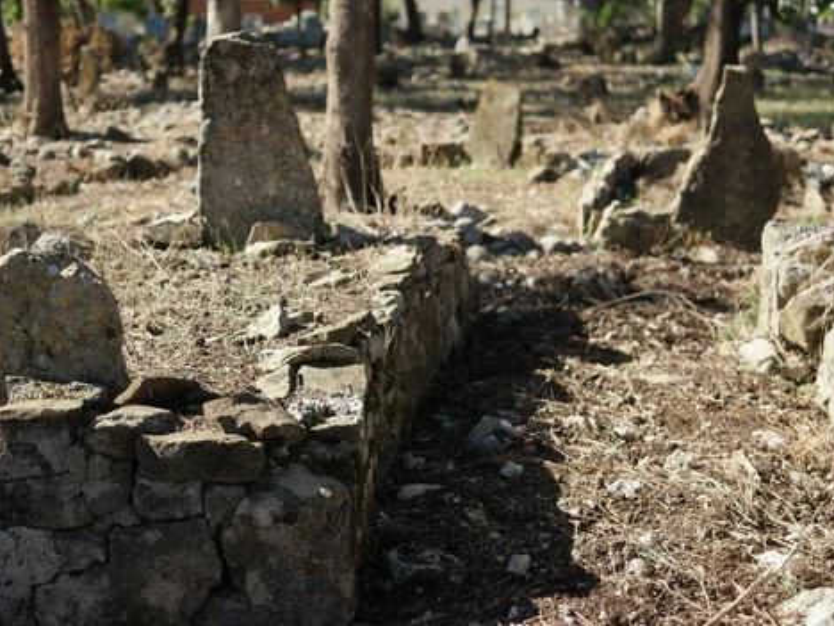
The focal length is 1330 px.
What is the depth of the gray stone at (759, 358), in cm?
752.7
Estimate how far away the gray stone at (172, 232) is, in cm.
775.8
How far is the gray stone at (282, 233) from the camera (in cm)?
756.2
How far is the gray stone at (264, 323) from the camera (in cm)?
605.5
